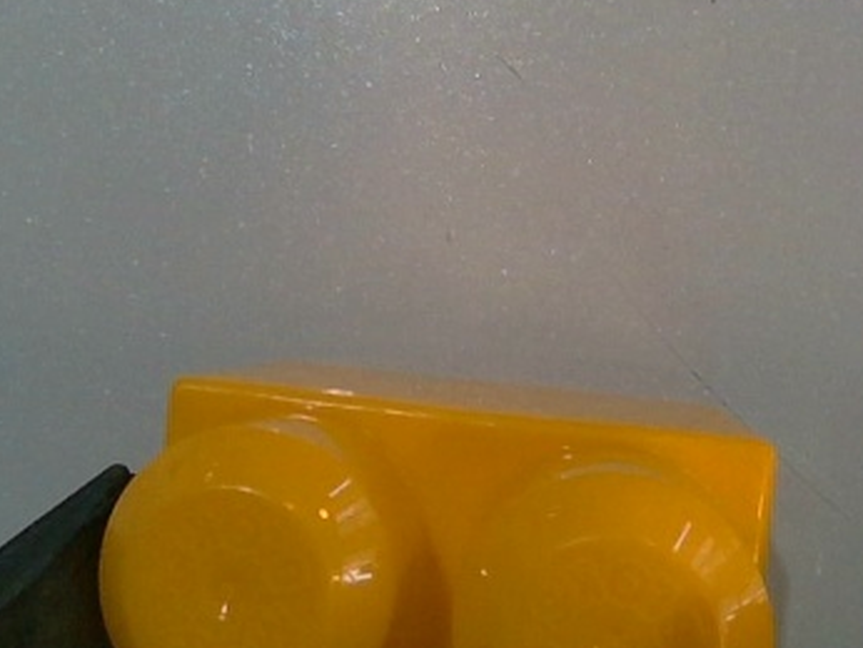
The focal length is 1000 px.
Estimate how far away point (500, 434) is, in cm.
9.2
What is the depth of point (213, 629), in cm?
8.0
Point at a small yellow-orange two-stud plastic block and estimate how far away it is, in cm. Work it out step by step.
Position in the image: (537, 562)
Opposite edges: (105, 542), (773, 610)
Size in the image = sqrt((773 - 105)**2 + (610 - 542)**2) = 671 px
True size ~ 5.5 cm
Distance = focal length * true size / size in the image = 1000 * 5.5 / 671 = 8.2 cm
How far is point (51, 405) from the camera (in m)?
0.15
